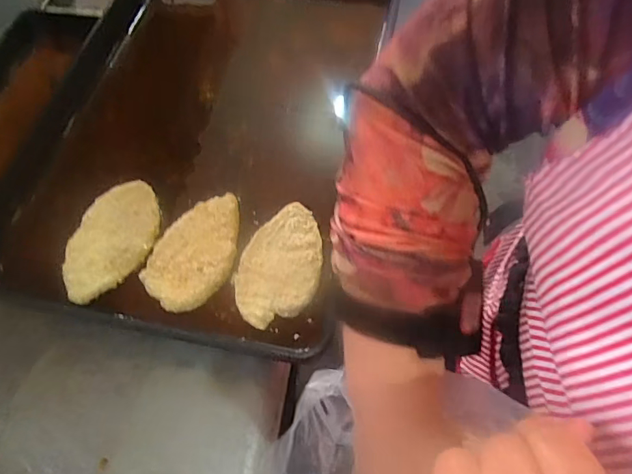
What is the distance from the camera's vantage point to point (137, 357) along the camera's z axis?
0.504 meters

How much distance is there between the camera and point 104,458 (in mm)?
458

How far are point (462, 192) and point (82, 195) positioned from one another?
1.577 ft

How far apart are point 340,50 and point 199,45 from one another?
10.16 inches

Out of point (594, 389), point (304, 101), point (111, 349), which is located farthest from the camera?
point (304, 101)

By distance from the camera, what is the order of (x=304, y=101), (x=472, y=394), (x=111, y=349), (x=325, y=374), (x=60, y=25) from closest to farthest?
(x=472, y=394) < (x=325, y=374) < (x=111, y=349) < (x=60, y=25) < (x=304, y=101)

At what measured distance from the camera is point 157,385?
0.492m

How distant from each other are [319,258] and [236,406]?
0.185m

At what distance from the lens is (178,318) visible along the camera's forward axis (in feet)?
1.551

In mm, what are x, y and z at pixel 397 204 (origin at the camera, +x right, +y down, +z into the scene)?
(46, -18, 251)

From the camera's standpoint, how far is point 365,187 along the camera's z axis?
0.860ft

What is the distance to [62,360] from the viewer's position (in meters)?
0.507

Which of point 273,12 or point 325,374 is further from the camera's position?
point 273,12

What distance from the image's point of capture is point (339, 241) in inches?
11.04

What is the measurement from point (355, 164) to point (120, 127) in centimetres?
45.7

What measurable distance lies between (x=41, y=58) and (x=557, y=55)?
0.743m

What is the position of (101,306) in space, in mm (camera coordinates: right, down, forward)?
(-229, 74, 478)

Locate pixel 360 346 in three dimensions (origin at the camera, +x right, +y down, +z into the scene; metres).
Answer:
(0.029, 0.070, 0.282)

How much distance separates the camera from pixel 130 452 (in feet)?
1.516

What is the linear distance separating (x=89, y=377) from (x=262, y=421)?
19.9cm

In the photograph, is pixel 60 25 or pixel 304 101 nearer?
pixel 60 25

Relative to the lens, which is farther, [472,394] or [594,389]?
[472,394]

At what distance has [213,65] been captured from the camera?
85.1 centimetres
